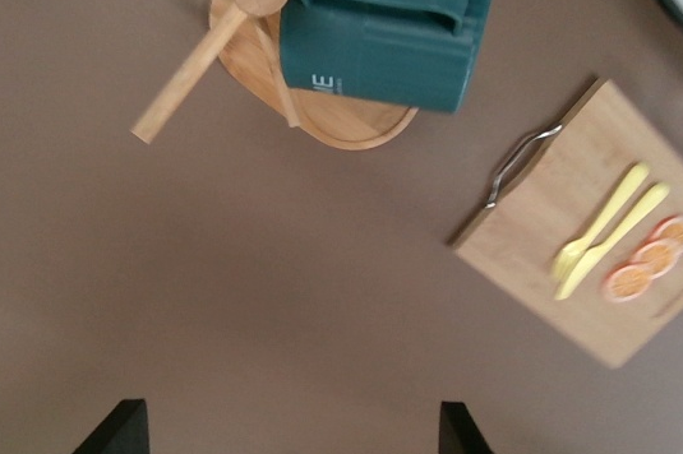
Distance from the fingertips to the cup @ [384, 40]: eighteen centimetres.
